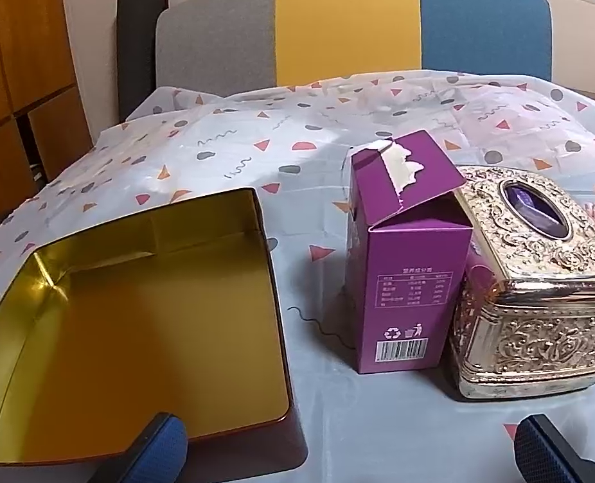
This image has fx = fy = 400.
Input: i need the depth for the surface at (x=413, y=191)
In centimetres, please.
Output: 20.0 cm.
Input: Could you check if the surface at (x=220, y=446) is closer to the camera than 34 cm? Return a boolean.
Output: True
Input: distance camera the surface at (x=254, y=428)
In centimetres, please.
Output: 17.2 cm.
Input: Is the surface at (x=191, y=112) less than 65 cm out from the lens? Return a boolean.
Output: False
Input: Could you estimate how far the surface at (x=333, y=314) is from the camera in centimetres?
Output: 31.3 cm.
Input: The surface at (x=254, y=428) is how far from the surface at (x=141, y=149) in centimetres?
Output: 68.6 cm.
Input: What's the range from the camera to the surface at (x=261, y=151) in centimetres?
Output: 60.4 cm.
